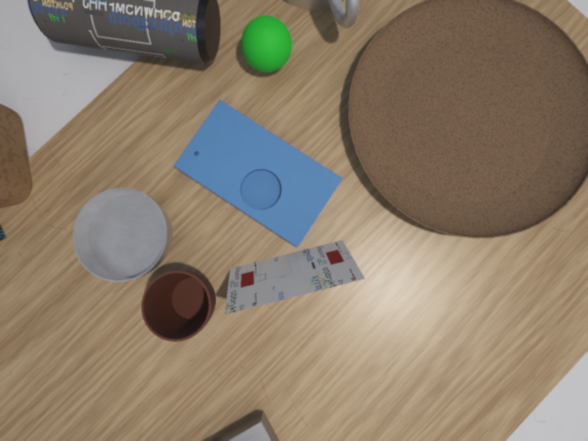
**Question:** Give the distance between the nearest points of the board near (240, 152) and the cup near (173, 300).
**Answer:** 5.9 centimetres.

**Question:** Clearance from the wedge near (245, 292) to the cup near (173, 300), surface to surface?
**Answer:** 1.0 centimetres.

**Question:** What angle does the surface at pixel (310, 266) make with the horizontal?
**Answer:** 64°.

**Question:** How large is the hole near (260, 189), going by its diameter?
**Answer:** 3.4 centimetres.

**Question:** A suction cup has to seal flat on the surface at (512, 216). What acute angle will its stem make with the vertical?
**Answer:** 23°.

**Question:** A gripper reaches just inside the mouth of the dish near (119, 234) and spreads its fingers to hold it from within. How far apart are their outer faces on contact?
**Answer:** 7.1 centimetres.

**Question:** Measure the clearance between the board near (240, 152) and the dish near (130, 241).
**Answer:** 3.1 centimetres.

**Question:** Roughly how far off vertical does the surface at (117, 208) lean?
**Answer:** 90°.

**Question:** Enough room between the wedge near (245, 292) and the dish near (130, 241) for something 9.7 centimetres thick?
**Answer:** No.

